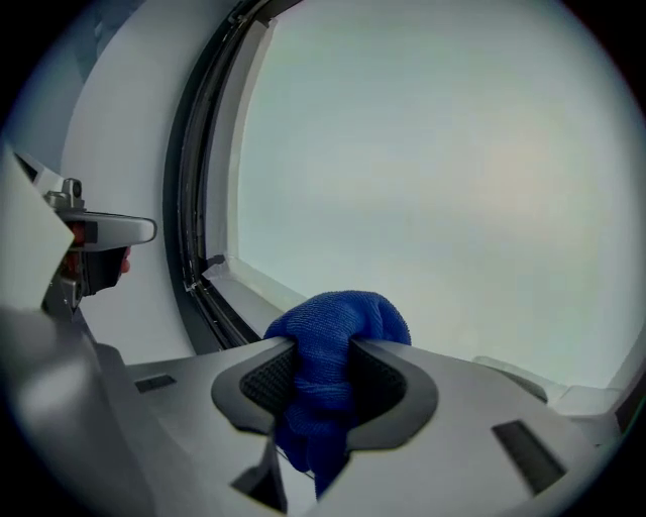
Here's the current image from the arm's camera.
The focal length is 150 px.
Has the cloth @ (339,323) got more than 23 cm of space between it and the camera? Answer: No
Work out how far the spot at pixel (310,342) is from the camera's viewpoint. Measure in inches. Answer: About 3.6 in
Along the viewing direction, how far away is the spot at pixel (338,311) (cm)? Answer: About 9.9 cm
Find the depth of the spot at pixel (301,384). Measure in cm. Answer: About 8.4 cm
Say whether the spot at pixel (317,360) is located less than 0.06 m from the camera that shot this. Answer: No
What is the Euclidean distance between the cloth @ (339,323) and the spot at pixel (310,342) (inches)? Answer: About 0.9 in
